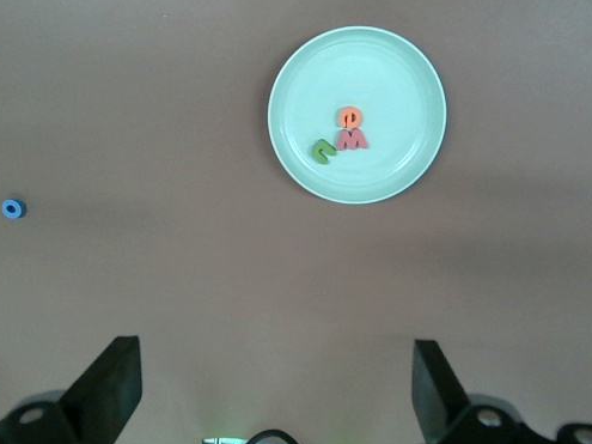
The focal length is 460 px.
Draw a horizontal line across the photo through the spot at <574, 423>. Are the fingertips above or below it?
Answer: The fingertips appear above the spot at <574, 423> in the photo.
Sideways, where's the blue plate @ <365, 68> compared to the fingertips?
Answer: For the blue plate @ <365, 68>: 7.5 cm to the right.
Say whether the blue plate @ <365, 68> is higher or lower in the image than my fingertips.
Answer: In the image, the blue plate @ <365, 68> appears higher than the fingertips.
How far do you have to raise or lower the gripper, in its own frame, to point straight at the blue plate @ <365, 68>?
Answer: The up/down offset of the blue plate @ <365, 68> from the tool axis, in the gripper frame, is 14.4 cm up.
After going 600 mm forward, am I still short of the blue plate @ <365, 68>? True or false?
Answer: false
